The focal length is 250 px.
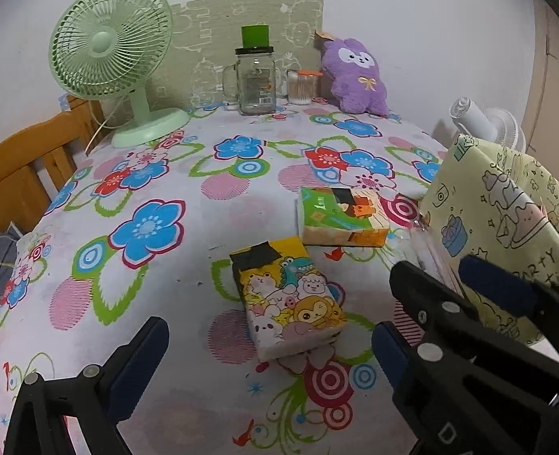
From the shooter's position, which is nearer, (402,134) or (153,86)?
(402,134)

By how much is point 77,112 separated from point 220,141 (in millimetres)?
423

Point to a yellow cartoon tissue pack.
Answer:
(287, 297)

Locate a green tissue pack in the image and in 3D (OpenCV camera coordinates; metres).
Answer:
[343,216], at (0.052, -0.009, 0.198)

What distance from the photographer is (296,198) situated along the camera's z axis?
0.250 metres

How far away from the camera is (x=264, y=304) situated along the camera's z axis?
0.135 m

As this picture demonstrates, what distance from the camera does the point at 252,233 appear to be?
8.40 inches

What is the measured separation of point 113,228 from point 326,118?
0.412m

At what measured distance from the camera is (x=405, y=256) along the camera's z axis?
0.636 feet

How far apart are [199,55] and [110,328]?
58.0 centimetres

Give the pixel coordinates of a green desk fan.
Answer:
(113,48)

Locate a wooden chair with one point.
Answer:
(13, 172)

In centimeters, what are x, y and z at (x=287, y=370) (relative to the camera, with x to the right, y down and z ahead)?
(0.6, 8.4, 12.9)

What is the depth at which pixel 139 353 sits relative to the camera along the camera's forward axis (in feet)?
0.243

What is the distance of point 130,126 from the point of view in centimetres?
42.1

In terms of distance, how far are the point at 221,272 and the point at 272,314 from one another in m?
0.068

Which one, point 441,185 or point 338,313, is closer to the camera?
point 338,313

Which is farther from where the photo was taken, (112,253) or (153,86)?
(153,86)

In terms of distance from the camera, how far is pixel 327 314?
13.1 cm

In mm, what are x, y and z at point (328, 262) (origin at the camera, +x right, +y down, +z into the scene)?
(38, 27, 188)

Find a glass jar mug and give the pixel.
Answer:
[256,80]

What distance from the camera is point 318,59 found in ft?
1.713
